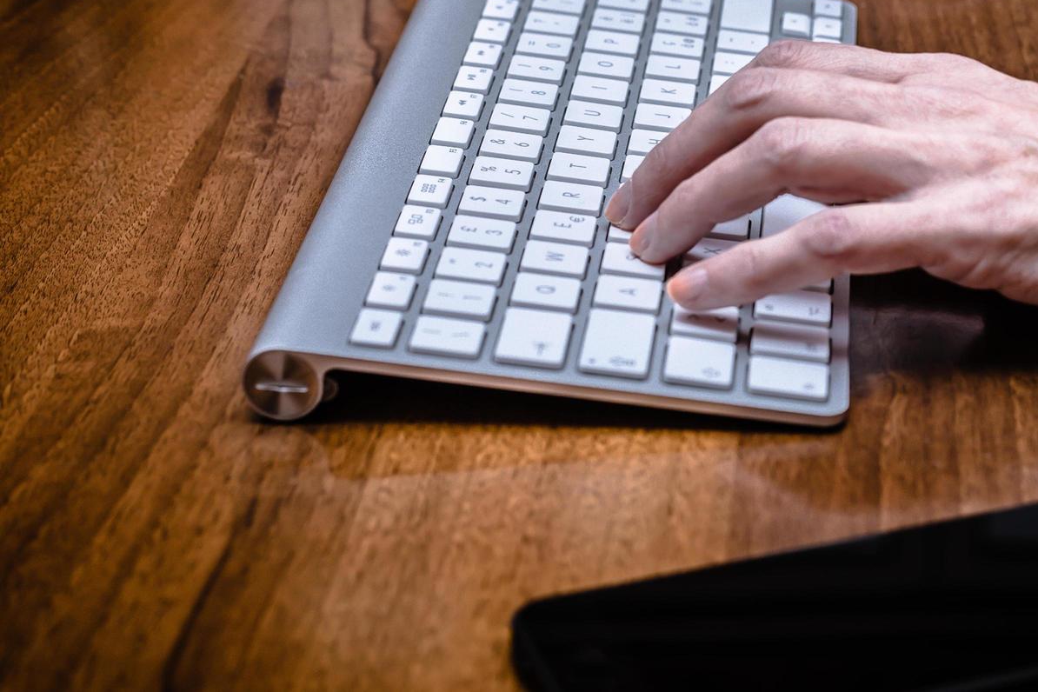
distance from camera to the white wireless keyboard?
Answer:
About 44.0 cm
the depth at the spot at x=640, y=53?
Answer:
About 49.9 cm
is the spot at x=236, y=89 nearer to camera compared to the spot at x=814, y=85
True or false?
Answer:
False
Along the viewing direction, how far away is the silver aluminum keyboard body?
Answer:
About 44.8 cm
From the camera, how far is the spot at x=339, y=223?
Answer:
About 42.7 cm
Give an estimate of the distance between the white wireless keyboard at pixel x=530, y=202 and the silver aluminum keyboard body at pixel x=397, y=161.
Answer:
About 3.8 cm
